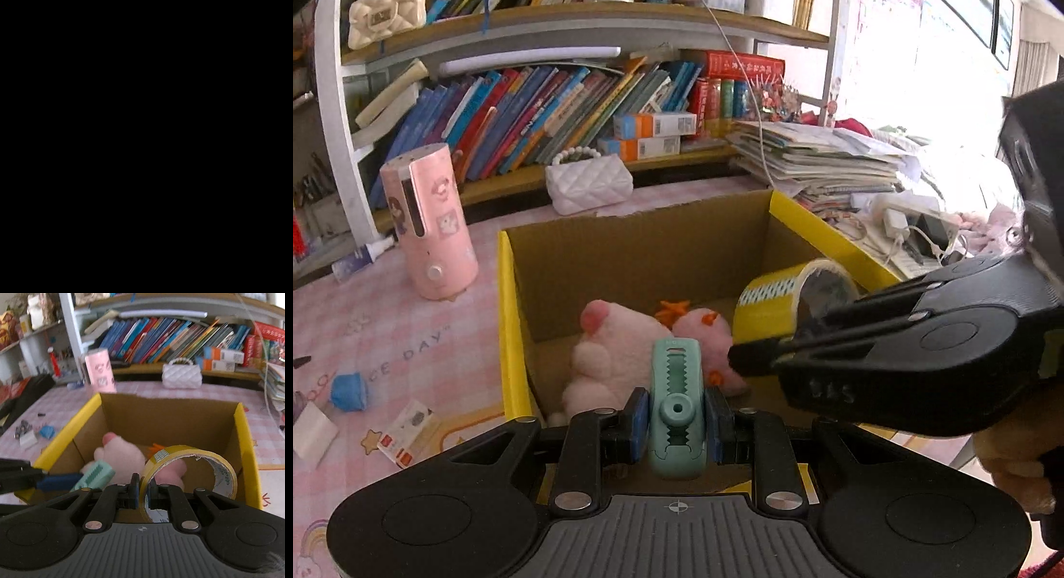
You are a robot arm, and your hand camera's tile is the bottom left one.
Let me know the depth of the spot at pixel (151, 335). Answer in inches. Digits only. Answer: 20.7
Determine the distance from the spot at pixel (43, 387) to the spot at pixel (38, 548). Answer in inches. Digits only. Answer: 30.8
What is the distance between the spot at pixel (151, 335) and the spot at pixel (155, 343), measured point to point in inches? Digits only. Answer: 1.5
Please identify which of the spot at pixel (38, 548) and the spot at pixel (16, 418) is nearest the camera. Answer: spot at pixel (38, 548)
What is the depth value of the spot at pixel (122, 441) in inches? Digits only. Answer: 8.9
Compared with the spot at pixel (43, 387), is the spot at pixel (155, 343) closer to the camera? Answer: yes
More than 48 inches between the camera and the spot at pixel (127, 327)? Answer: no
